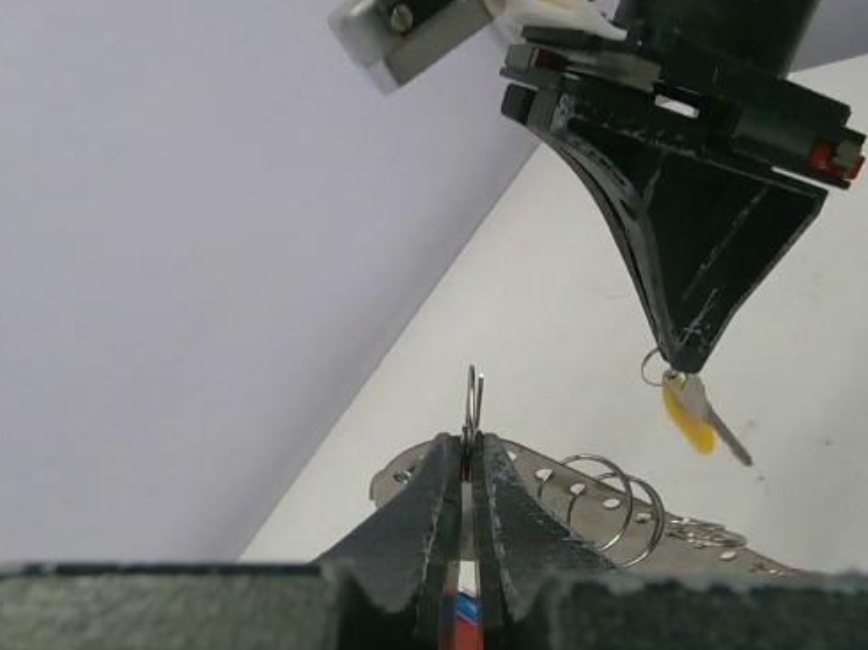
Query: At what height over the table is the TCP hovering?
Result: 274 mm
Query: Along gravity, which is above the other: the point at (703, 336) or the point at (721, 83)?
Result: the point at (721, 83)
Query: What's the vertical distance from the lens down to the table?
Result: 363 mm
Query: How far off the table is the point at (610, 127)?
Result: 277 mm
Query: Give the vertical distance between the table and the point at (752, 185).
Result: 226 mm
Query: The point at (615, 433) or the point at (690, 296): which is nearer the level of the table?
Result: the point at (615, 433)
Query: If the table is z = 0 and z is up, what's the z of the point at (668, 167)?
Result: 251 mm
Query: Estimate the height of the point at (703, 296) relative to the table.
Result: 197 mm
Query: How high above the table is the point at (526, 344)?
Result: 0 mm
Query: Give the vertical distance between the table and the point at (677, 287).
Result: 208 mm
